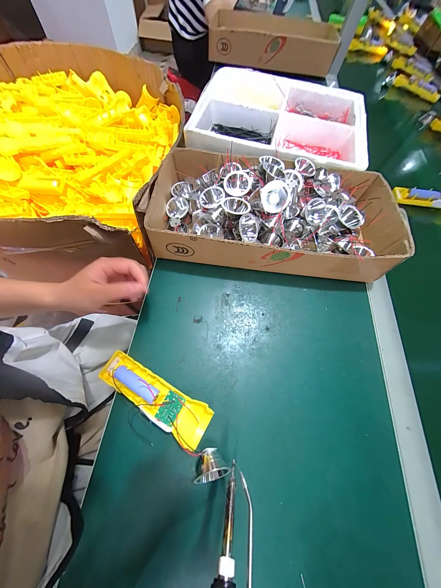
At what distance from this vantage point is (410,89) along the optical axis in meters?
0.688

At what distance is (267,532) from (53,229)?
1.799ft

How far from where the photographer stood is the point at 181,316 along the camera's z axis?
13.25 inches

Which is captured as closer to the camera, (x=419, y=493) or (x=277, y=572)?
(x=277, y=572)

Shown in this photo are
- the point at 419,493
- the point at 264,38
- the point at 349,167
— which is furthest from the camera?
the point at 264,38

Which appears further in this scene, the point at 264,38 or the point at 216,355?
the point at 264,38

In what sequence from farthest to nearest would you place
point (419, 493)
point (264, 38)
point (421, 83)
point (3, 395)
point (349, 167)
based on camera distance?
point (421, 83) > point (264, 38) > point (349, 167) > point (419, 493) > point (3, 395)

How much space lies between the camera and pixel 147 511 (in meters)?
0.237

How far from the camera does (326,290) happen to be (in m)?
0.370

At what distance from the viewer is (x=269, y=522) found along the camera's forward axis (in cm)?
23.9

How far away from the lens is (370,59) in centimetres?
79.1

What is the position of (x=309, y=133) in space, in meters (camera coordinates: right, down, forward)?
(0.216, -0.387, 0.481)

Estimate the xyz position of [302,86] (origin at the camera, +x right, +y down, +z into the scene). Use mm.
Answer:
(214, -538, 517)

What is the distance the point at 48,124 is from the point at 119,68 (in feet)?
1.019

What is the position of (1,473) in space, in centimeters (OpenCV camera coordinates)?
(-20.0, 16.4, 18.3)

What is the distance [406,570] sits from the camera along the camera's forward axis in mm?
217

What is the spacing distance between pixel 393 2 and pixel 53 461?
2.221 metres

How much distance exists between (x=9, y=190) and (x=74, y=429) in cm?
52.9

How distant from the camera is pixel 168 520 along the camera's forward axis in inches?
9.31

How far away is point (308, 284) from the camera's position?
1.219 feet

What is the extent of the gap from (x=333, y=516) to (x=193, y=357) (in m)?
0.257

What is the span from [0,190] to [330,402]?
2.590ft

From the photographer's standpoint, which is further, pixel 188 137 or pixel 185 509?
pixel 188 137
